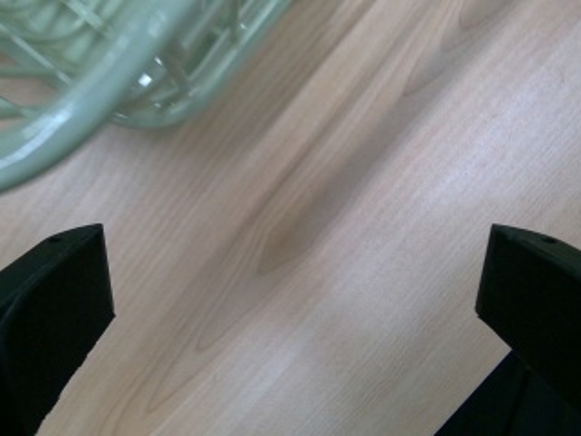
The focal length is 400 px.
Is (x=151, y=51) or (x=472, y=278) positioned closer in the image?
(x=151, y=51)

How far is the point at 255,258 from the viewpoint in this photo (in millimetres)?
227

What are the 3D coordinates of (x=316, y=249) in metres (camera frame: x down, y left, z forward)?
(0.018, -0.014, 0.228)

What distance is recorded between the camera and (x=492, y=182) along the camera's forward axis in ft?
0.754

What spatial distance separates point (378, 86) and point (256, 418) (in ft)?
0.672

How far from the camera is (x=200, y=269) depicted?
0.740 ft

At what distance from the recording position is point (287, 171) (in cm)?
22.4

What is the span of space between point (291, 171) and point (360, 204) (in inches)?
1.70

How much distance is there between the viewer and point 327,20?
219mm

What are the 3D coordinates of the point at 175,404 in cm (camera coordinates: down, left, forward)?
(11.2, 7.0, 23.1)

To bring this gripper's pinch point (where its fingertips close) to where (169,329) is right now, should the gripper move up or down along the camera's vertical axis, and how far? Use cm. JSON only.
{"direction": "down", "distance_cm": 5.9}

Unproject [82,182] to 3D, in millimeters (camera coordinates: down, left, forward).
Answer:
(-21, 121, 218)

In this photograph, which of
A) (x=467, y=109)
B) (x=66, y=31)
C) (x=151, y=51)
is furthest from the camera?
(x=467, y=109)

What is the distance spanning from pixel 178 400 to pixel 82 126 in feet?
0.678

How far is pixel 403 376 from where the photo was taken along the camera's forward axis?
0.235 m

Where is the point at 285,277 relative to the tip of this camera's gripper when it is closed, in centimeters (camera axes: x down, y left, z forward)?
(2.6, 0.2, 11.4)

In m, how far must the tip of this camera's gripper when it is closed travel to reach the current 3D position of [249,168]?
0.117

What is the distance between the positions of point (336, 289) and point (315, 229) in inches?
1.45

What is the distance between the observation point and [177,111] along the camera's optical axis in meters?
0.169

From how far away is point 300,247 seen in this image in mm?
227

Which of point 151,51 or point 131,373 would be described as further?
point 131,373

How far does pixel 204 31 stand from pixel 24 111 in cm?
11.6

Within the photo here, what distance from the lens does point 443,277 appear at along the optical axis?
0.232 m

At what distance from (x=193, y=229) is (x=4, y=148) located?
0.516 feet

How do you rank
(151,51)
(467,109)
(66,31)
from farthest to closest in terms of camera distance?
(467,109)
(66,31)
(151,51)

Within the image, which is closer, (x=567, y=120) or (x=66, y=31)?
(x=66, y=31)

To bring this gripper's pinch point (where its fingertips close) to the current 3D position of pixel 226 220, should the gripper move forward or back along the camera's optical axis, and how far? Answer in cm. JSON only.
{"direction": "forward", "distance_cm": 11.0}
